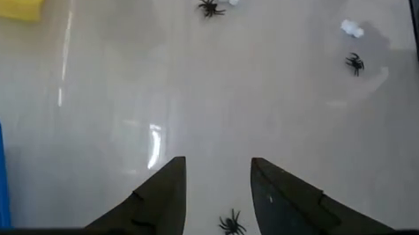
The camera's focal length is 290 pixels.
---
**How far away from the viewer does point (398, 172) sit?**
Approximately 411 millimetres.

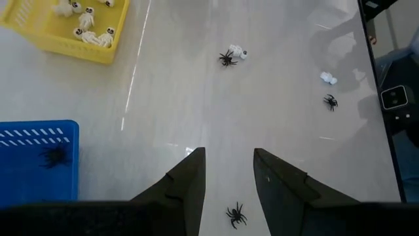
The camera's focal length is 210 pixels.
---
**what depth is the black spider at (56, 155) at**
Approximately 244 millimetres.

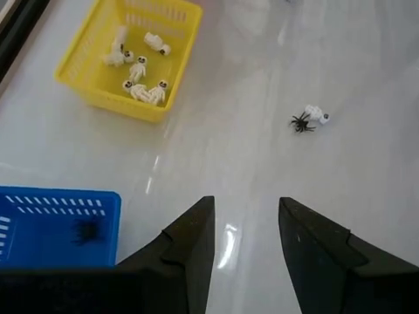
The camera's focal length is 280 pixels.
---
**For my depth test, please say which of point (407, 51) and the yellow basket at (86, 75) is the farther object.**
Point (407, 51).

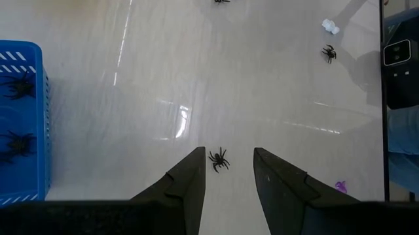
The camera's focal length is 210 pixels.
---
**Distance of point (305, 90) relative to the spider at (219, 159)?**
Approximately 194 millimetres.

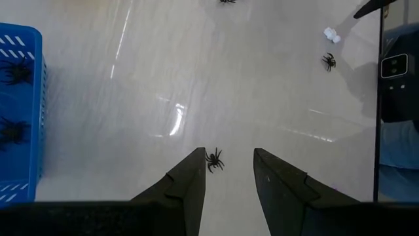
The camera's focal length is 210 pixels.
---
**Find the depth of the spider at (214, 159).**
Approximately 294 millimetres.

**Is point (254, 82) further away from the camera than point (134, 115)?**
Yes.

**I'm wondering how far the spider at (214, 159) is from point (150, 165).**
Approximately 85 millimetres.

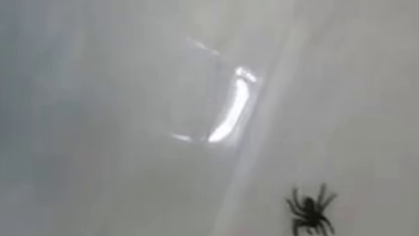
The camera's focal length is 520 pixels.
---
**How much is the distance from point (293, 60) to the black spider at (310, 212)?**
Approximately 80 millimetres.

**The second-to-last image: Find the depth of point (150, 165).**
Approximately 264 millimetres.

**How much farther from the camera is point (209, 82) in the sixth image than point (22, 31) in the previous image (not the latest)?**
83 millimetres.

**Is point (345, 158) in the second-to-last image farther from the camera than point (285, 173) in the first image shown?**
Yes.

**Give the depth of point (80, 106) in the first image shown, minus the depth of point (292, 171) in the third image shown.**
-83 millimetres.

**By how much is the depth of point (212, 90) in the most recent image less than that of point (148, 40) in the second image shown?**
67 millimetres.

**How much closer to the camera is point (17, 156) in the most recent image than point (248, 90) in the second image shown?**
117 millimetres.

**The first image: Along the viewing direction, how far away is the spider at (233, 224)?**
Approximately 298 millimetres.

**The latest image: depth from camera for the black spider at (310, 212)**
Approximately 270 millimetres.

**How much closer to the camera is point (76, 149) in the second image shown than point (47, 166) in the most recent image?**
37 millimetres.

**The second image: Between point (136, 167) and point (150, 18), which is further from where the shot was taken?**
Point (150, 18).

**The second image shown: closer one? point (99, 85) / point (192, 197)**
Point (192, 197).

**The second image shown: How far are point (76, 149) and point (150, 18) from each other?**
Approximately 236 millimetres.

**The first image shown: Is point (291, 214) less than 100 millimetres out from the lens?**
Yes.

